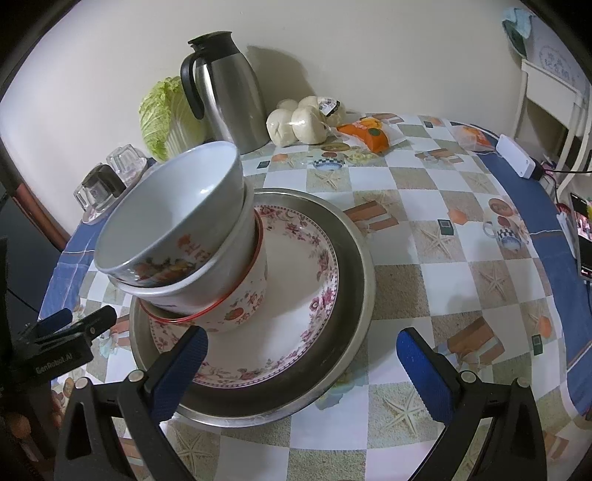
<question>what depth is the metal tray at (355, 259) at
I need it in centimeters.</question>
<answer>17.5 centimeters</answer>
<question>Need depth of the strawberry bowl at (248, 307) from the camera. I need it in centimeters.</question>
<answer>15.5 centimeters</answer>
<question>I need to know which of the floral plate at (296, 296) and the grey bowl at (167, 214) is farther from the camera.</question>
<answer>The floral plate</answer>
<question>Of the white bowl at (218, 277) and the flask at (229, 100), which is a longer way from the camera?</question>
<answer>The flask</answer>
